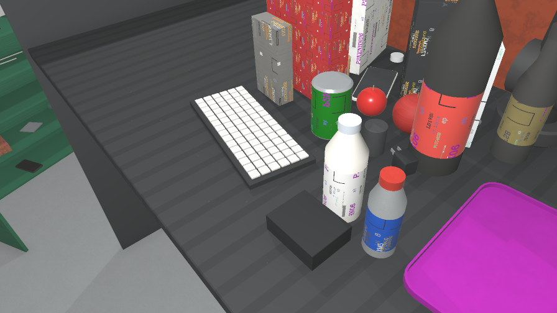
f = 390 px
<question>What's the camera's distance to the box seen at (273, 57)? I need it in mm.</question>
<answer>773 mm</answer>
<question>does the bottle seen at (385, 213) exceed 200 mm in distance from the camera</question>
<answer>yep</answer>
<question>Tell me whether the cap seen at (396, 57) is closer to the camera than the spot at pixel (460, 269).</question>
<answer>nope</answer>
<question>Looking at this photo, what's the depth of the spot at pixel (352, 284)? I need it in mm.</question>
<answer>511 mm</answer>
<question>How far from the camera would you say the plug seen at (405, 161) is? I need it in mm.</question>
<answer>641 mm</answer>
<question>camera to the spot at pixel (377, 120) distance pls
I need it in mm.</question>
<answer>688 mm</answer>
